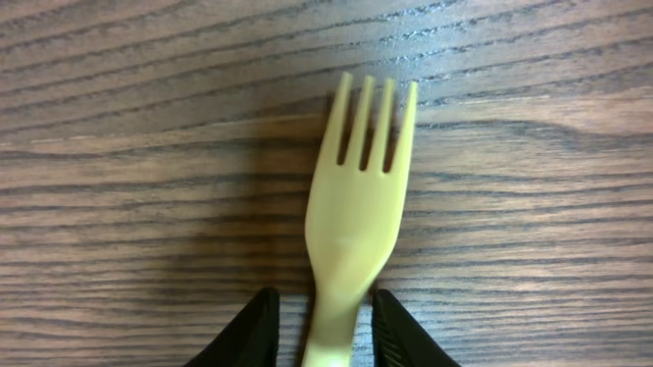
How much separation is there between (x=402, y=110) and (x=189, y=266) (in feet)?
0.257

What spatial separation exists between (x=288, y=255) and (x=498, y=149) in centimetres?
6.7

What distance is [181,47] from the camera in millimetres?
88

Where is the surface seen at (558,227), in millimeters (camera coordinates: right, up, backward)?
(67, -13, -96)

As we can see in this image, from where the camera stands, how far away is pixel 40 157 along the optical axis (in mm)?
96

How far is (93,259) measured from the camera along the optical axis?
0.102m

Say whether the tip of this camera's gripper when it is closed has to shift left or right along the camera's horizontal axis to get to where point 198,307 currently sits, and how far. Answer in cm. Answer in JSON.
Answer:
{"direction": "left", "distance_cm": 4.0}

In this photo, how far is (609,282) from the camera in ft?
0.324

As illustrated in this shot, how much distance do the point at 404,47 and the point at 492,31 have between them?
23 mm

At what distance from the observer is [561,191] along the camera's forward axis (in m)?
0.093

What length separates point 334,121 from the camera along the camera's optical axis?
8.8 centimetres

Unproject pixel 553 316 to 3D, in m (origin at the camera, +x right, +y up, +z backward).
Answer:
(0.070, -0.041, -0.102)

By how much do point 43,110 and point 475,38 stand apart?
4.75 inches

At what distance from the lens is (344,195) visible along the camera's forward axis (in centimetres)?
8.8

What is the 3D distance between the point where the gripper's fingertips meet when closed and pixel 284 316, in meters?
0.017

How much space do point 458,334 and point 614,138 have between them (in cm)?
7.2

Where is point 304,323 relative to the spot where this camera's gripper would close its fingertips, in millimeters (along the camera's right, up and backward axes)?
(-6, -10, -9)

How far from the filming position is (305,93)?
90mm

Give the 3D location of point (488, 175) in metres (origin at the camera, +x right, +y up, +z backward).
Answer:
(0.045, 0.003, -0.093)

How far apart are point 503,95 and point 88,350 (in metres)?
0.150

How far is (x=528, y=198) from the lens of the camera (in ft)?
0.309
